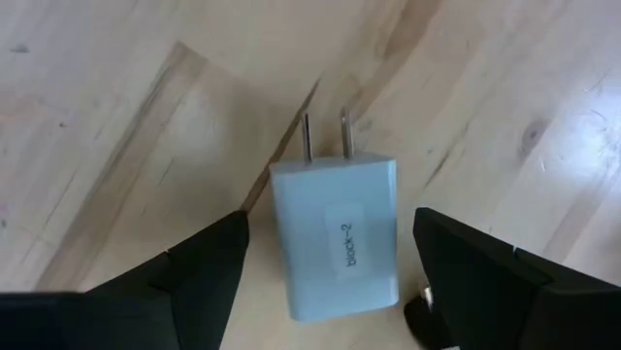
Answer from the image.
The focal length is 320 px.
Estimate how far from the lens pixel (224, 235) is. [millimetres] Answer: Roughly 84 millimetres from the viewpoint.
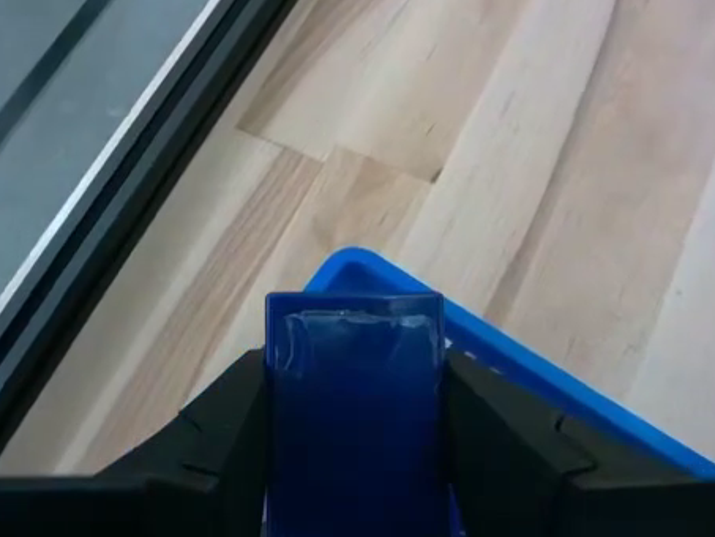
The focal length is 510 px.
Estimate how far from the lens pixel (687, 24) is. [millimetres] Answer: Roughly 216 millimetres from the viewpoint.
